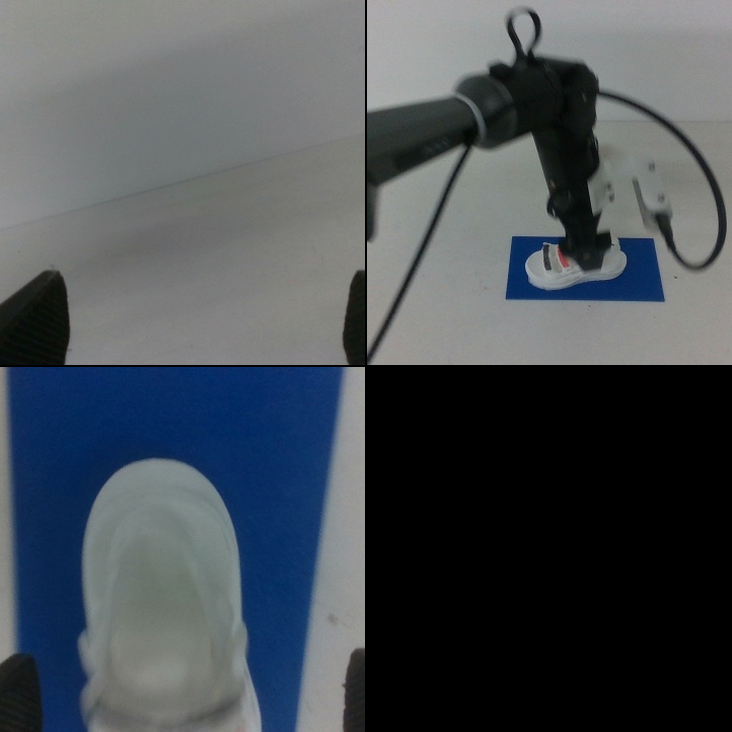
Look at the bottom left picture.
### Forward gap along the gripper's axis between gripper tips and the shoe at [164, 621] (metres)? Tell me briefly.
Approximately 0.041 m.

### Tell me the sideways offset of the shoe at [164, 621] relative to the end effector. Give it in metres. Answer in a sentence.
That's 0.008 m to the left.

